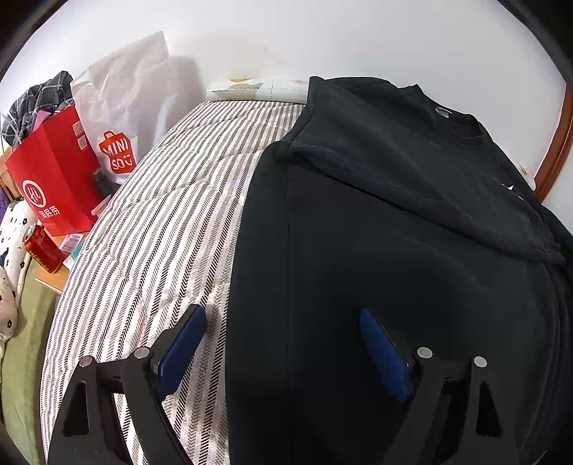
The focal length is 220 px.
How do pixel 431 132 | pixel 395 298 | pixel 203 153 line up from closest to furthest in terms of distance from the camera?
pixel 395 298, pixel 203 153, pixel 431 132

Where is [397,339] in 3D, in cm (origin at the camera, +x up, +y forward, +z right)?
(-3.8, 7.8, 4.7)

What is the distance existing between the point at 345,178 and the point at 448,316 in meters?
0.13

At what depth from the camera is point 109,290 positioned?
111mm

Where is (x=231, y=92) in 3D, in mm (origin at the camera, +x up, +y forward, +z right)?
(269, 310, -91)

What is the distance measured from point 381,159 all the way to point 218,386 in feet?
0.69

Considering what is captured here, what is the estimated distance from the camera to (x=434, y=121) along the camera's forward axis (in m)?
0.27

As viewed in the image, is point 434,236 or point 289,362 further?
point 434,236

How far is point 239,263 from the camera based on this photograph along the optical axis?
0.12 meters

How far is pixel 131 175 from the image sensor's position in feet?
0.61

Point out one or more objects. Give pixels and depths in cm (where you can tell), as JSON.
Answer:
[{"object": "black long-sleeved sweatshirt", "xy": [412, 222], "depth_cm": 15.4}, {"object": "striped bed cover", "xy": [150, 229], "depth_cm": 14.3}, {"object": "white shopping bag", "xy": [122, 107], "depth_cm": 24.4}, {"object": "red can", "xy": [41, 250]}, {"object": "red paper bag", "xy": [54, 179]}]

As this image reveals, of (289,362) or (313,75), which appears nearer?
(289,362)

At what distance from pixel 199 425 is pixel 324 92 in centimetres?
35.9

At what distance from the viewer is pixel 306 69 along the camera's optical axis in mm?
300

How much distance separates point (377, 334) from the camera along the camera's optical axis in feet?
0.29

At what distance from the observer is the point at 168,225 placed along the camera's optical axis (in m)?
0.15

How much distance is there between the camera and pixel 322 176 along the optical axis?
174mm

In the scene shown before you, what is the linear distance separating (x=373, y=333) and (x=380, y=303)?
2.9cm
